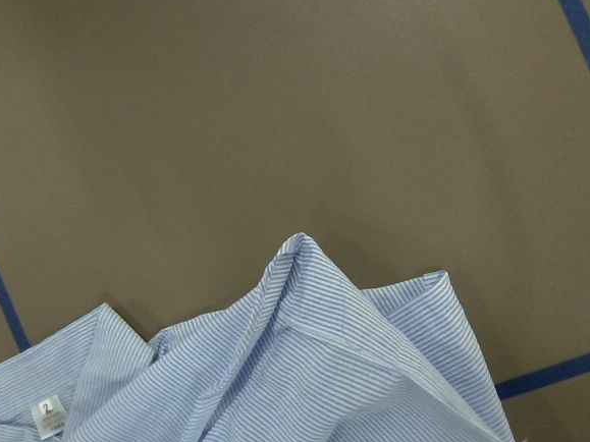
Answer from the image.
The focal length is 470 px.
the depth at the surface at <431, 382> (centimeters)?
23.8 centimetres.

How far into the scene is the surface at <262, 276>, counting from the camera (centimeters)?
28.9 centimetres.

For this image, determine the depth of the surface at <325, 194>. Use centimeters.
27.8 centimetres.

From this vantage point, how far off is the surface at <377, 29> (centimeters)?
26.6 centimetres.

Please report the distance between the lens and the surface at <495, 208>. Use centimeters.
25.8 centimetres.

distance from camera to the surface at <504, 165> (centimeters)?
25.6 centimetres.

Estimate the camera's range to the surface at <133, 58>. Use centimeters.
29.4 centimetres.

